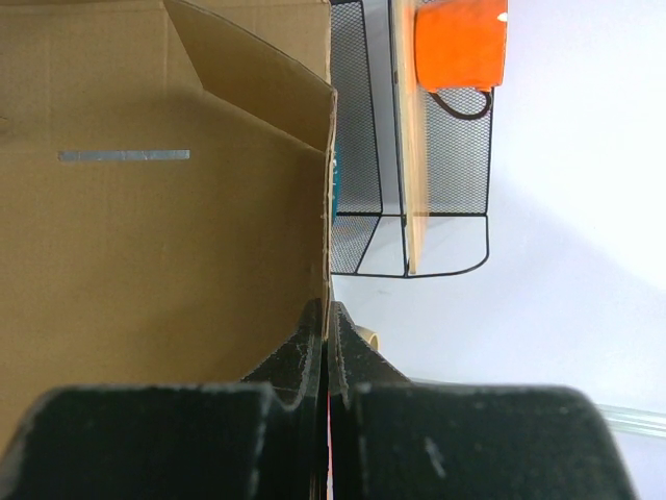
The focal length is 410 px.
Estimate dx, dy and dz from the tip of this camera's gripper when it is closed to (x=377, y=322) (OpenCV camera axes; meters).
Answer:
(0.089, 0.113, 0.617)

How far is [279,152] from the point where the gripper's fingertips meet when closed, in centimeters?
6.8

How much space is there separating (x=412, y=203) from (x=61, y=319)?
34.9 centimetres

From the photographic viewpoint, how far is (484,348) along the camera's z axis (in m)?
0.719

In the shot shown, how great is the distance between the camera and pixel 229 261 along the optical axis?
16.8cm

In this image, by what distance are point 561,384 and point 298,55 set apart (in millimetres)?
751

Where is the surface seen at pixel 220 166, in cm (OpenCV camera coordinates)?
(-4.6, -3.5, 17.0)

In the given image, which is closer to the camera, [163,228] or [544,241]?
[163,228]

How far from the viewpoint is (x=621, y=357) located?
0.645 meters

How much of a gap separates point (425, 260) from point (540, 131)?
0.255 m

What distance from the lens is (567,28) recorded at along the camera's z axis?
46.4 cm

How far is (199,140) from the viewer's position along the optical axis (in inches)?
6.69

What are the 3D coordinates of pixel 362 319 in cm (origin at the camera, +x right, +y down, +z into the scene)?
(6.0, 12.9, 77.5)

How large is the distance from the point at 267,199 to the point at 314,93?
46 mm

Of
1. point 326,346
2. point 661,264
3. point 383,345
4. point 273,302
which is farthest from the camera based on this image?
point 383,345

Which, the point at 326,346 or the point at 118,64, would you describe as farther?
the point at 118,64

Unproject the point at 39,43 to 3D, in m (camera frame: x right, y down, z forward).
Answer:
(-0.124, -0.088, 0.171)

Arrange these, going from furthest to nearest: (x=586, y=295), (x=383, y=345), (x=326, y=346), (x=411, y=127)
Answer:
(x=383, y=345) → (x=586, y=295) → (x=411, y=127) → (x=326, y=346)

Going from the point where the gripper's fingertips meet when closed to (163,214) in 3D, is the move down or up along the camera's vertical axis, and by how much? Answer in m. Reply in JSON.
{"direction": "up", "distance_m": 0.036}

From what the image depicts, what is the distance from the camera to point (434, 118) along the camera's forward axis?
1.734ft

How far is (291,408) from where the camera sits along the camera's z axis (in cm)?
4.1

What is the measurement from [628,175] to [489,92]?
0.240m

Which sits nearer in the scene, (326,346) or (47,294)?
(326,346)

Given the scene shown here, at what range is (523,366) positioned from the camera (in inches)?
28.00

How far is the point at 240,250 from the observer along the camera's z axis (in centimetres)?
16.8

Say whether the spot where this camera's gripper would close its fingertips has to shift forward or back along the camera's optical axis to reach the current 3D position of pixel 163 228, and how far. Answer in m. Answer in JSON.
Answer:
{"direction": "forward", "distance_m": 0.020}

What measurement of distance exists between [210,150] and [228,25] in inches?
1.95
